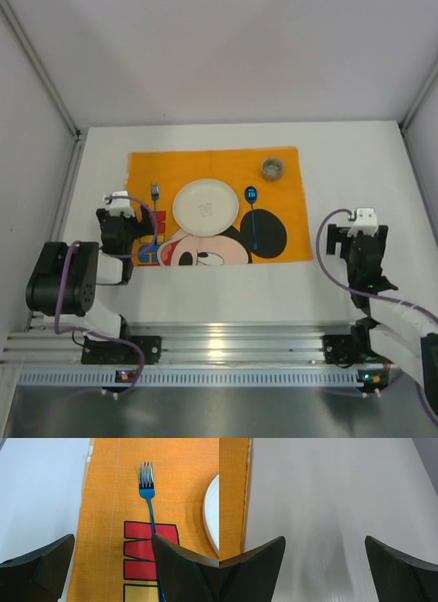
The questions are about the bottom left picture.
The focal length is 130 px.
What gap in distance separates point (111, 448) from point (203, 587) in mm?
250

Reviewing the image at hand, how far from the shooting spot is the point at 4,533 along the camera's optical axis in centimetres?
18.7

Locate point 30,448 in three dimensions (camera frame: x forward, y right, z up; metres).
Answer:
(0.252, -0.154, 0.138)

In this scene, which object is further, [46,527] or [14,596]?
[46,527]

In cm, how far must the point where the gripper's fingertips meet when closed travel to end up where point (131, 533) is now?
4.4

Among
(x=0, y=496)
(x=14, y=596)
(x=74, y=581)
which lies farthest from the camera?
(x=0, y=496)

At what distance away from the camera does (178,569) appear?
8.6cm

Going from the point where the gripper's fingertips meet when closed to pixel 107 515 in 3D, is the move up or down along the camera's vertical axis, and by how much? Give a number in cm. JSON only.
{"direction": "up", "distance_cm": 2.6}

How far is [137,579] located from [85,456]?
0.218 metres

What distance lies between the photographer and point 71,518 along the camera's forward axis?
19.5 cm

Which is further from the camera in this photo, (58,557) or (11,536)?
(11,536)

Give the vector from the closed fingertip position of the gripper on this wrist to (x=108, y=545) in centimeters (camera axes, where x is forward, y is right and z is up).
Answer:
(3.0, -0.4, -1.4)

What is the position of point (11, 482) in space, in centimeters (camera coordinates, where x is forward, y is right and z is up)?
(22.2, -16.8, 6.4)

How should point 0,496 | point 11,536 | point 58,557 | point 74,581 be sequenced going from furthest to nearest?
point 0,496, point 11,536, point 74,581, point 58,557

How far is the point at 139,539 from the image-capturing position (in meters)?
0.182

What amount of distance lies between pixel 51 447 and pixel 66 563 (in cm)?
23.1

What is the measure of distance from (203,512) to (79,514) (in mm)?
168

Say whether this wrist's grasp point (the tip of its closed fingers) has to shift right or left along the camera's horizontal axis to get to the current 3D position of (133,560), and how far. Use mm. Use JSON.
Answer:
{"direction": "right", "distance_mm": 27}

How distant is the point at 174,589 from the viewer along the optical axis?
93 mm

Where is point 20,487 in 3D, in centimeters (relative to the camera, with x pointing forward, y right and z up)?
(21.8, -14.9, 5.5)

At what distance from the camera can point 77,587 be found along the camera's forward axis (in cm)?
16.0

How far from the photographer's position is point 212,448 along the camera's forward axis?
0.800 ft

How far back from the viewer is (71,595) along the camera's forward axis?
157mm

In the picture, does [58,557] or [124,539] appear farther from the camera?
[124,539]

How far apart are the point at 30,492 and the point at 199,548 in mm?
265

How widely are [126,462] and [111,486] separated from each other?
56 mm

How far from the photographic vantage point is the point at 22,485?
0.718 ft
